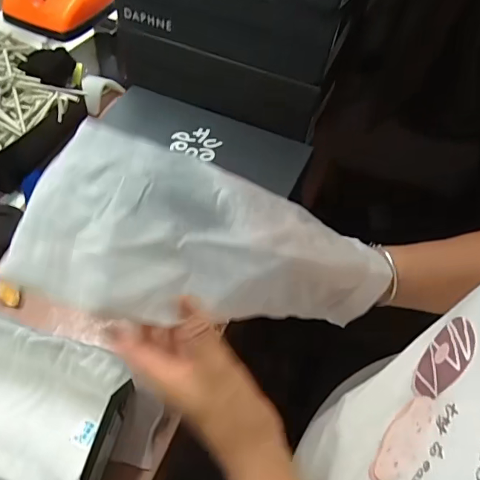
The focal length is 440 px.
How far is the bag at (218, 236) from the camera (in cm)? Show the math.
Opposite edges: (32, 191), (361, 316)
Actual size: about 31.4 cm
Apparent size = sqrt((361 - 32)^2 + (316 - 191)^2) = 352 px
Distance from the camera = focal length * actual size / apparent size = 440 * 31.4 / 352 = 39.2 cm
